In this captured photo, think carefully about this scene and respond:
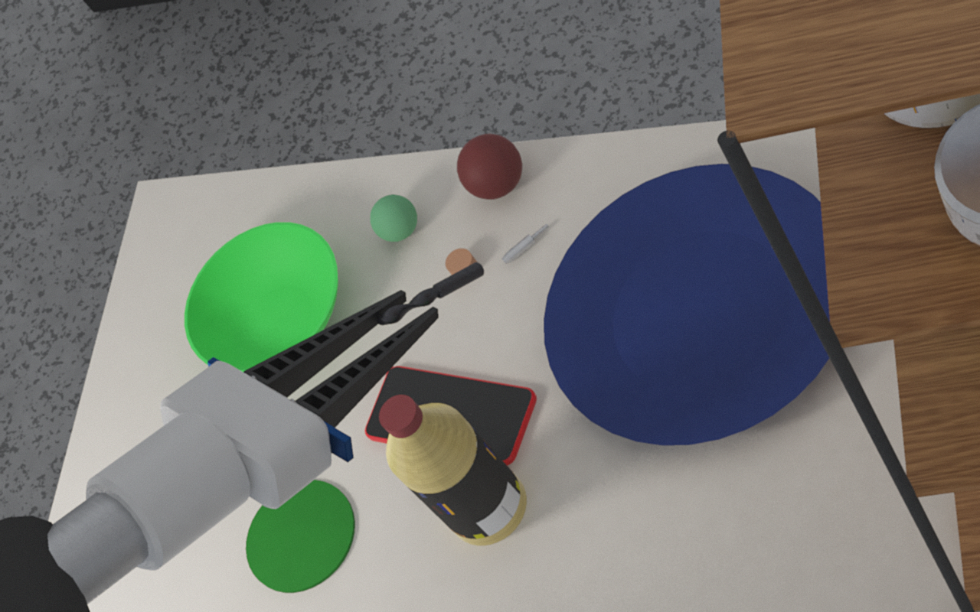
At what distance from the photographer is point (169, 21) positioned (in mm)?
3164

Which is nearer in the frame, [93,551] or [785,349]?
[93,551]

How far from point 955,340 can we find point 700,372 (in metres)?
0.334

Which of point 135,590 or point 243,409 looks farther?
point 135,590

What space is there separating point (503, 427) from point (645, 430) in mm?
131

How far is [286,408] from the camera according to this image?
113.0cm

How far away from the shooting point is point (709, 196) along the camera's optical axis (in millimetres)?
1618

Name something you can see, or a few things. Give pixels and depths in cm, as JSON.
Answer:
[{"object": "bottle", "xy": [452, 470], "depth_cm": 145.1}, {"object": "ball", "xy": [393, 218], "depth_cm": 170.8}]

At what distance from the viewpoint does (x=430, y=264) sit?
5.627ft

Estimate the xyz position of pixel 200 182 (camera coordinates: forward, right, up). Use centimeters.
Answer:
(187.4, -28.2, 12.1)

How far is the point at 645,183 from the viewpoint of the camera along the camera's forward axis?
163.9 cm

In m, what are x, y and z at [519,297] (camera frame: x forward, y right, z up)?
(1.660, 0.026, 0.007)

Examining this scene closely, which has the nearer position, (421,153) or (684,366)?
(684,366)

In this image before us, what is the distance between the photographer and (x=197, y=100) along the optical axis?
304.9 cm

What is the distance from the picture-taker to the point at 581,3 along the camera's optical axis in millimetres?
2837

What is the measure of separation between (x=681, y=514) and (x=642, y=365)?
0.139 m

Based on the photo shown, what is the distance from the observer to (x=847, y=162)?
1.095 meters

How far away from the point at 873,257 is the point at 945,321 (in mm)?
59
